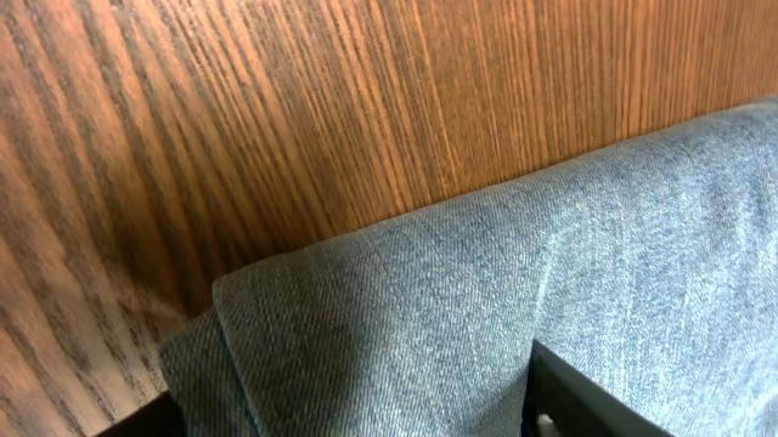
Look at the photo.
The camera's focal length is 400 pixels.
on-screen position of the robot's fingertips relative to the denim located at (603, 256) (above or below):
Below
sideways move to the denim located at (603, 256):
Right: 57 millimetres
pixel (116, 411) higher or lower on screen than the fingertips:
Lower
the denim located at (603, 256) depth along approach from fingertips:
18 millimetres
